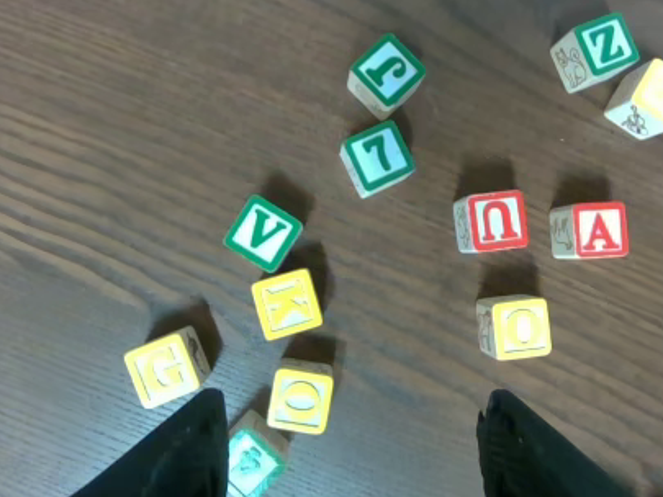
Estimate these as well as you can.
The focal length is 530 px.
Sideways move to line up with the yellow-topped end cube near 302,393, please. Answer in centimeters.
I'd say 2.4 centimeters left.

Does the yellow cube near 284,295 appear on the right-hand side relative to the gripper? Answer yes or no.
no

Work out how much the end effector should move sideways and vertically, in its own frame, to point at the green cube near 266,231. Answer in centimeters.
Move 4.3 centimeters left and 4.6 centimeters down.

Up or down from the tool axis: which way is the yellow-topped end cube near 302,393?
Move down.

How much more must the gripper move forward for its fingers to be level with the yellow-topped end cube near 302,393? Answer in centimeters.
About 13.5 centimeters along the axis.

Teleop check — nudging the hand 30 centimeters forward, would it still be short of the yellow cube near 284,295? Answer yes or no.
no

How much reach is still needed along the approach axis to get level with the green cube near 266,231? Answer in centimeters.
The green cube near 266,231 is 17.3 centimeters ahead.

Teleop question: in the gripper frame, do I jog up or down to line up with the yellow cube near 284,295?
It's down in the gripper's frame.

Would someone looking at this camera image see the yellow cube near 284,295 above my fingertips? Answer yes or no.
Yes.

